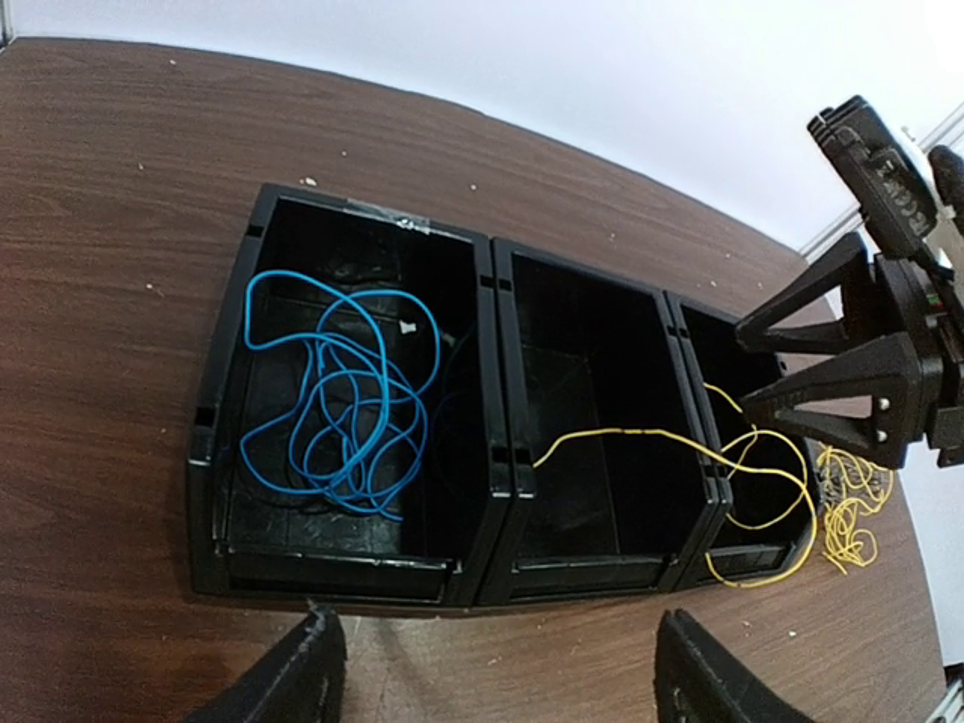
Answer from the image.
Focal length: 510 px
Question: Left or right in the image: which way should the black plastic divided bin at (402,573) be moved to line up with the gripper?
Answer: right

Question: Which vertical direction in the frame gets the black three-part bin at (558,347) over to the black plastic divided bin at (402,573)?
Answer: down

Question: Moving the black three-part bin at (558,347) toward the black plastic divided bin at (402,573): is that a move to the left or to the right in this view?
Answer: left

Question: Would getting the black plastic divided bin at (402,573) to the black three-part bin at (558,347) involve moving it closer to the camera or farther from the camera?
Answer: farther

